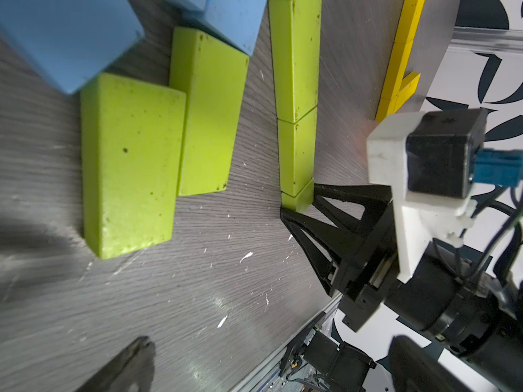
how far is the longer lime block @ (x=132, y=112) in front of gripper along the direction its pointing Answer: About 0.024 meters
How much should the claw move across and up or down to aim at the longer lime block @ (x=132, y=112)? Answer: Left: 0.045 meters, up: 0.079 meters
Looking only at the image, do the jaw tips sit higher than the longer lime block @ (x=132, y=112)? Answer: No
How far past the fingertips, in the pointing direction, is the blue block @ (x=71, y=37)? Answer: About 0.013 meters
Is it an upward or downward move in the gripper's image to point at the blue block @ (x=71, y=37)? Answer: Up
